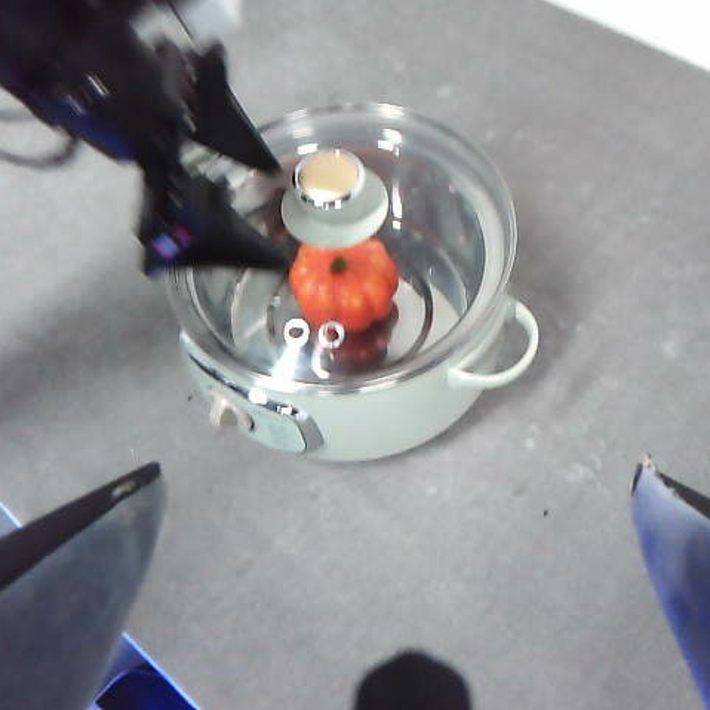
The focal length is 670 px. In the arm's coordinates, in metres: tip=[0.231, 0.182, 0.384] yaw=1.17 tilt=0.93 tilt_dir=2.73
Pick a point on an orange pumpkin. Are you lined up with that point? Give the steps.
Orange pumpkin: pixel (343, 285)
Going straight down, the gripper lands at: (385, 686)
Offset right in the image ≈ -0.036 m
Offset up in the image ≈ 0.244 m
Image right, in the arm's axes = (cos(yaw), sin(yaw)) = (cos(1.17), sin(1.17)) = (0.390, 0.921)
Image up, in the arm's axes = (-sin(yaw), cos(yaw)) = (-0.921, 0.390)
Move = offset right * image right + offset up * image up = -0.036 * (0.390, 0.921) + 0.244 * (-0.921, 0.390) = (-0.239, 0.062) m
Goal = tip + move = (0.231, 0.182) + (-0.239, 0.062) = (-0.008, 0.244) m
Length of the move = sqrt((-0.239)^2 + 0.062^2) = 0.247 m
Lined up (within 0.02 m)? 0.247 >= 0.02, so no
